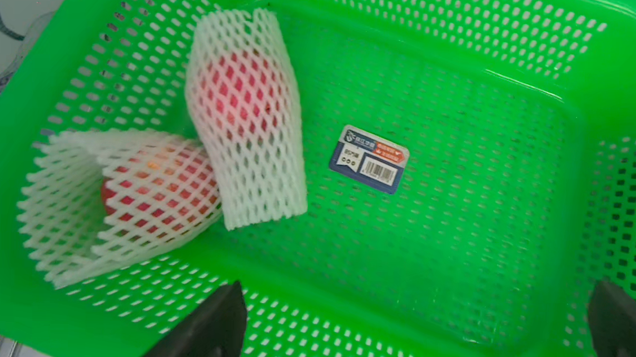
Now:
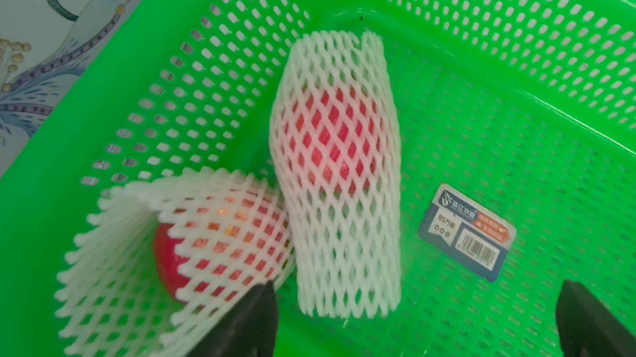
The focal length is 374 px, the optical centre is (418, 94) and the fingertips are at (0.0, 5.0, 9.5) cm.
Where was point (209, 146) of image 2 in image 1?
[144, 120]
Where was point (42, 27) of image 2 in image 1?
out of view
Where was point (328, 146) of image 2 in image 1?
[228, 96]
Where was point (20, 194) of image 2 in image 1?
out of view
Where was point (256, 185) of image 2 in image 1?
[180, 140]
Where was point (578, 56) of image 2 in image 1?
[439, 4]
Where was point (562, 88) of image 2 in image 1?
[444, 35]
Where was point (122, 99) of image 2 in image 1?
[55, 80]
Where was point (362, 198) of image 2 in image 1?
[261, 133]
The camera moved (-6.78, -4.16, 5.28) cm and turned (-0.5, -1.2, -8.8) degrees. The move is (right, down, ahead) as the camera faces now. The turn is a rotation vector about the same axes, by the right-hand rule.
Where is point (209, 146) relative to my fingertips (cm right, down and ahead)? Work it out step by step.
Match in image 1: (144, 120)
Lens distortion: small
With the camera's turn undone = (144, 120) rotated by (0.5, 1.2, 8.8) degrees = (155, 75)
Parallax in y = 75 - 146 = -71 px
Pixels from centre = 75 - 94 = -19 px
Depth = (focal length · move down - pixels from centre · move ahead) / parallax = (374 · (-4.16) - (-19) · 5.28) / (-71) = (-1555.84 - (-100.32)) / (-71) = -1455.52 / (-71) = 20.5 cm
Right of the camera ≈ -11.4 cm
Down from the camera ≈ 2.7 cm
From the fingertips = (right, down, depth) - fingertips = (-11.4, 2.7, 20.5) - (0.0, 5.0, 9.5) = (-11.4, -2.3, 11.0) cm
Between the fingers? no
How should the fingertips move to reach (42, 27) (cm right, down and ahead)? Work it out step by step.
Match in image 1: out of view, so can't triangulate
Depth ≈ 21.3 cm
Right of the camera ≈ -21.5 cm
Down from the camera ≈ -3.6 cm
From the fingertips = (right, down, depth) - fingertips = (-21.5, -3.6, 21.3) - (0.0, 5.0, 9.5) = (-21.5, -8.6, 11.8) cm
Between the fingers? no
